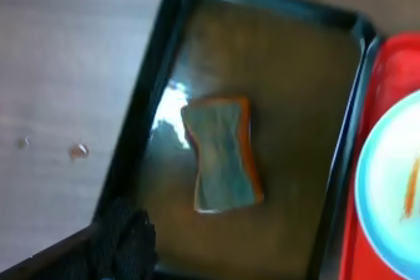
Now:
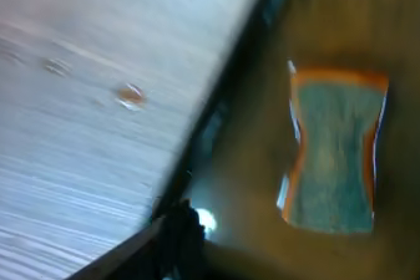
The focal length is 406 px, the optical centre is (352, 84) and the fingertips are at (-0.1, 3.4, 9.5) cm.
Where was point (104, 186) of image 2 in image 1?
[62, 222]
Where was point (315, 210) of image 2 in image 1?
[212, 194]
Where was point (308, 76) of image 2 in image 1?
[190, 105]
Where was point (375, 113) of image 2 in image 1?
[238, 115]
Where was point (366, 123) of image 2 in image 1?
[233, 123]
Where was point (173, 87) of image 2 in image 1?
[107, 139]
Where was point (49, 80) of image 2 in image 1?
[19, 153]
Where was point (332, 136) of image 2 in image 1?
[211, 137]
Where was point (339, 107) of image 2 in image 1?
[213, 118]
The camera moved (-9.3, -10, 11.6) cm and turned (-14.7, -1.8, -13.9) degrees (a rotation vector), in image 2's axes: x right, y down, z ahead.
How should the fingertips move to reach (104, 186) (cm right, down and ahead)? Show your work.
In image 1: (62, 222)
Lens distortion: small
With the camera's turn undone = (62, 222) rotated by (14.7, 1.8, 13.9) degrees = (78, 45)
Disparity in y = 45 - 186 = -141 px
Pixels from centre = 45 - 84 = -39 px
Depth = (focal length * move down - pixels from centre * move ahead) / disparity = (406 * (-10) - (-39) * 11.6) / (-141) = (-4060 - (-452.4)) / (-141) = -3607.6 / (-141) = 25.6 cm
Right of the camera ≈ -15.8 cm
Down from the camera ≈ 6.5 cm
Offset = (right, down, depth) - fingertips = (-15.8, 6.5, 25.6) - (-0.1, 3.4, 9.5) = (-15.7, 3.1, 16.1) cm
Between the fingers? no
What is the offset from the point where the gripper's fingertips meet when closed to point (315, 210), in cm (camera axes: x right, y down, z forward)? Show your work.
In image 1: (212, 194)
Lens distortion: small
With the camera's turn undone = (212, 194) rotated by (14.7, 1.8, 13.9) degrees = (220, 54)
Disparity in y = 54 - 210 = -156 px
Pixels from centre = 54 - 84 = -30 px
Depth = (focal length * move down - pixels from centre * move ahead) / disparity = (406 * (-10) - (-30) * 11.6) / (-156) = (-4060 - (-348)) / (-156) = -3712 / (-156) = 23.8 cm
Right of the camera = (x - centre x) * depth / focal length = (315 - 352) * 23.8 / 406 = -2.2 cm
Down from the camera = (y - centre y) * depth / focal length = (210 - 84) * 23.8 / 406 = 7.4 cm
Offset = (right, down, depth) - fingertips = (-2.2, 7.4, 23.8) - (-0.1, 3.4, 9.5) = (-2.1, 4.0, 14.3) cm
Between the fingers? no
